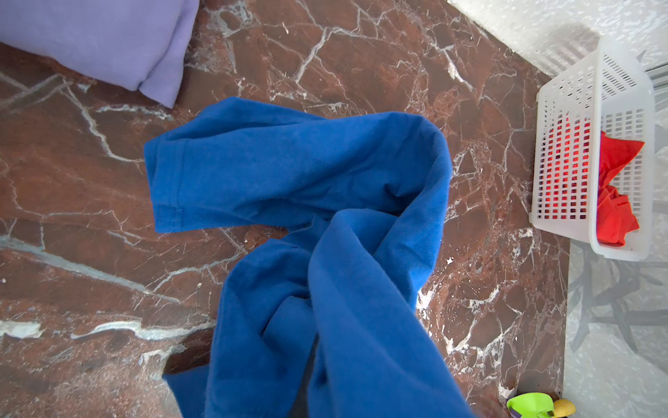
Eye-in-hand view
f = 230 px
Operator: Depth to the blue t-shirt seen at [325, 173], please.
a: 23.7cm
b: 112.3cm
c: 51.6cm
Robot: a
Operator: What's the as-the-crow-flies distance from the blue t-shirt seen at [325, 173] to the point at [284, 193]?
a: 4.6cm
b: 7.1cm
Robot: a
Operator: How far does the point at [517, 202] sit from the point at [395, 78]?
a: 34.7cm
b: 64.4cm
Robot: a
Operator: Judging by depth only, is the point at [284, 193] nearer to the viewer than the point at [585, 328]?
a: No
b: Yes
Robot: b
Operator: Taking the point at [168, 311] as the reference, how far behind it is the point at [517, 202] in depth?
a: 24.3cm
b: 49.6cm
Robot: a
